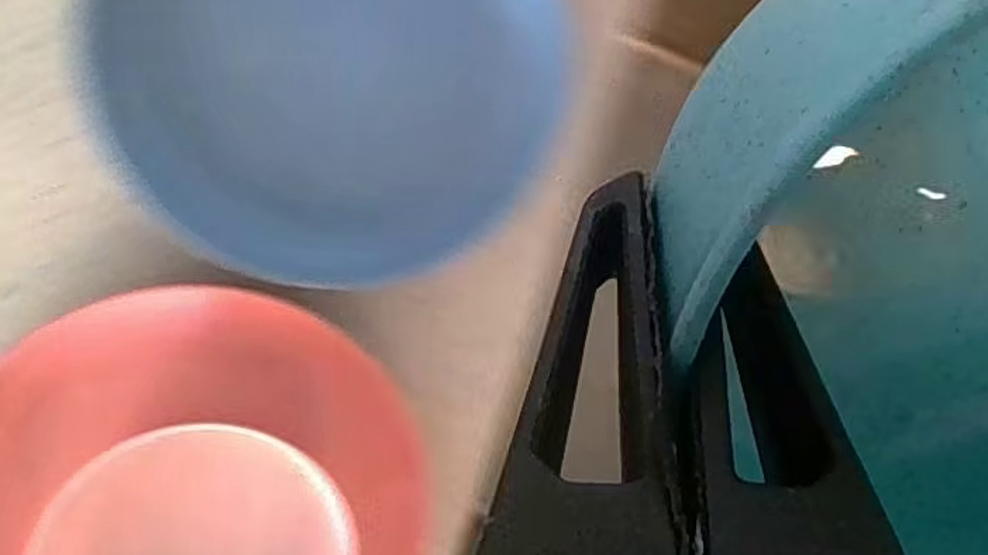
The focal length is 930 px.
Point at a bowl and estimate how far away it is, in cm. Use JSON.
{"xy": [331, 34], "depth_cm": 40.3}
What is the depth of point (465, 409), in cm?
43.2
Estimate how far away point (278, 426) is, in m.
0.398
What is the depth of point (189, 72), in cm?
37.3
